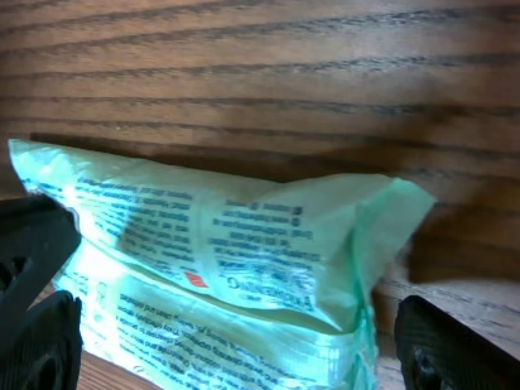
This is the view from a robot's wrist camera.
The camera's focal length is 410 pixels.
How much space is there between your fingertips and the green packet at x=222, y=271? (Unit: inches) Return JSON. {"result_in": 0.5}
